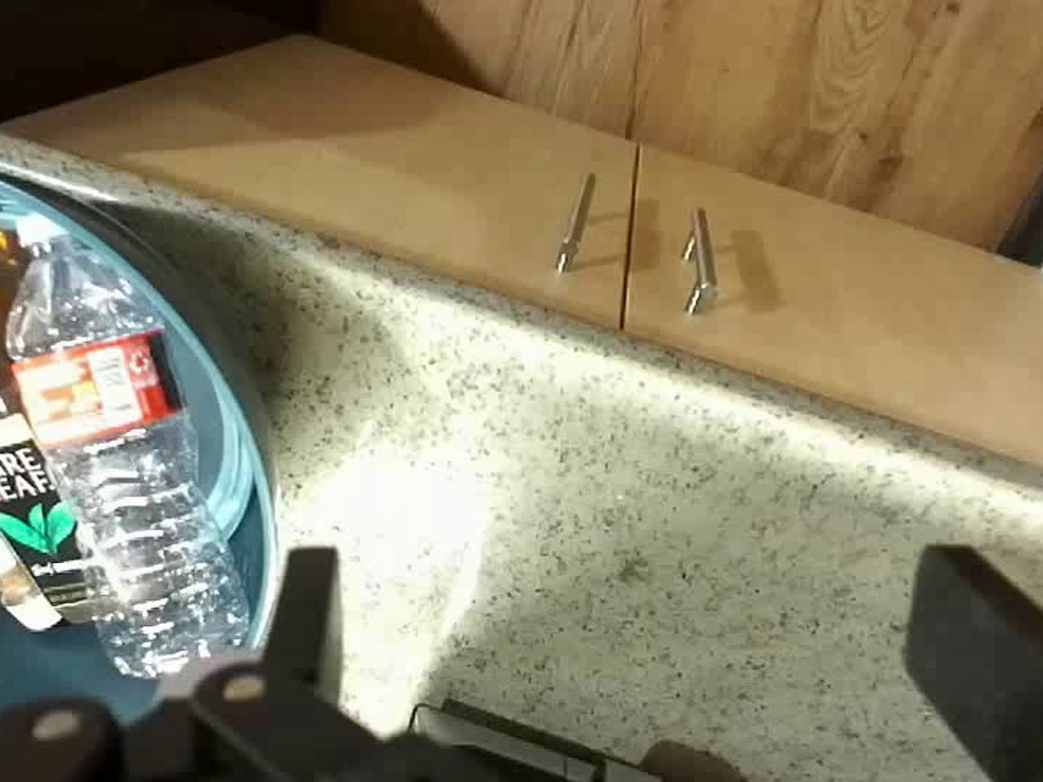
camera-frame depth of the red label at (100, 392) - 43 cm
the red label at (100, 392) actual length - 6 cm
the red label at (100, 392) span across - 4 cm
